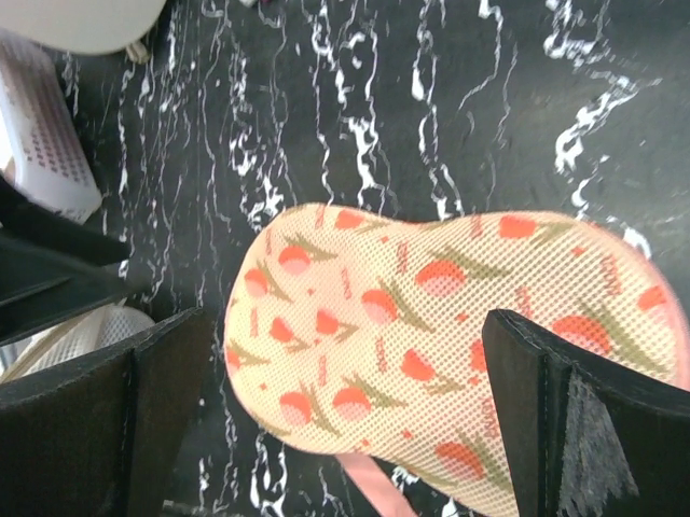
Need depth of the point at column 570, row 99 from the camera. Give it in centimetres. Around 29.3 cm
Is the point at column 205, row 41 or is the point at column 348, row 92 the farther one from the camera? The point at column 205, row 41
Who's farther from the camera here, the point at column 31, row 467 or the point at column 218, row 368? The point at column 218, row 368
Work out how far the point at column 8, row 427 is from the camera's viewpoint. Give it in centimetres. Around 6.5 cm
